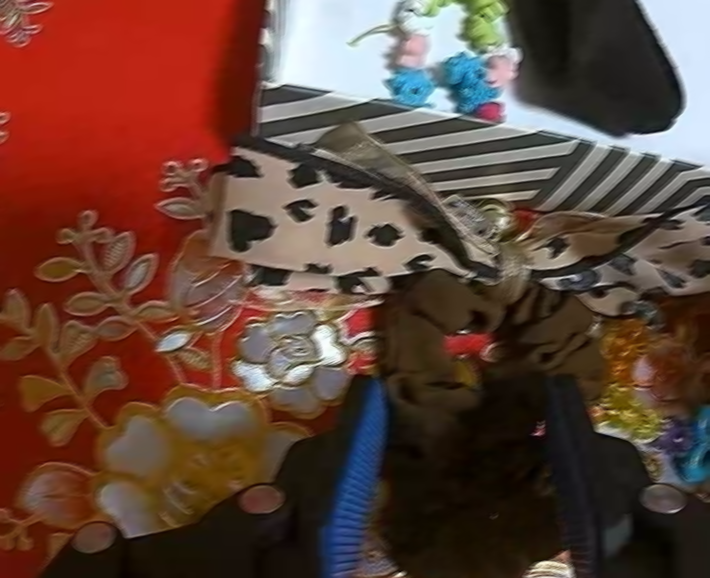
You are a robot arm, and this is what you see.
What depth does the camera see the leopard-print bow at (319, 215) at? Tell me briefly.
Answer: Approximately 11.4 centimetres.
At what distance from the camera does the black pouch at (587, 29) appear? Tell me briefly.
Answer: About 16.0 centimetres from the camera.
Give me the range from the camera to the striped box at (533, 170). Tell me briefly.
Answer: That's 14.0 centimetres.
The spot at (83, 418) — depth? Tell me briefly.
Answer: Roughly 12.2 centimetres.
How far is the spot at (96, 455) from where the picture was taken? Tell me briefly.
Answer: The spot at (96, 455) sits about 11.9 centimetres away.
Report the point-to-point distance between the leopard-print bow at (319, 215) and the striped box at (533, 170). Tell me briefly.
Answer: That's roughly 6.1 centimetres.
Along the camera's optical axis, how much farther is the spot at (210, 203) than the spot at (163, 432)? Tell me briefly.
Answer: 2.5 centimetres behind.
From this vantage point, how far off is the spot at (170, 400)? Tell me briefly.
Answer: It's 12.7 centimetres away.
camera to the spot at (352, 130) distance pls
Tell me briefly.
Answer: 12.7 centimetres from the camera.
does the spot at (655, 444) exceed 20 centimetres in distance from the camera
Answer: no
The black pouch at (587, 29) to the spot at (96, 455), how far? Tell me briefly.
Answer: About 18.6 centimetres apart.
